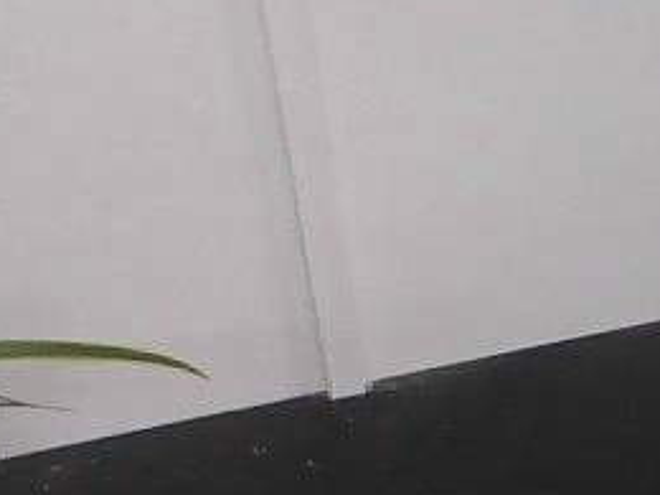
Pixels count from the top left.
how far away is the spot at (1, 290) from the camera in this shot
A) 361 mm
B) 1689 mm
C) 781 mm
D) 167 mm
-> C
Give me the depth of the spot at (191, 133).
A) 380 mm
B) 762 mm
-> B
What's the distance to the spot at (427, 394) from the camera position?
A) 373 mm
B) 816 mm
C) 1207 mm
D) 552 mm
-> B
